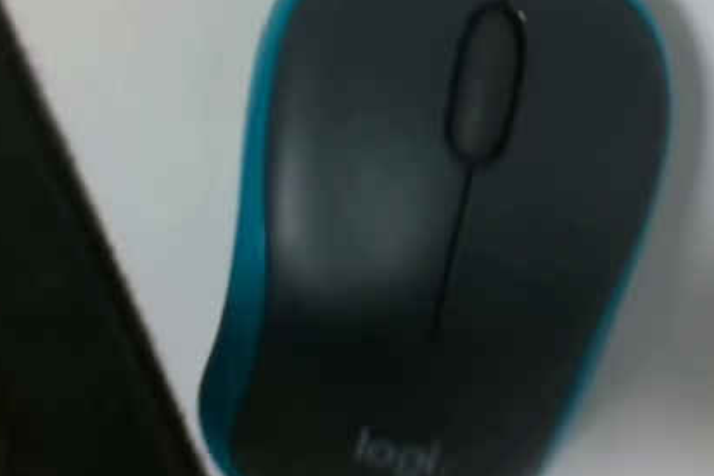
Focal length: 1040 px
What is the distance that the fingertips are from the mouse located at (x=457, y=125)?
0.040 m.
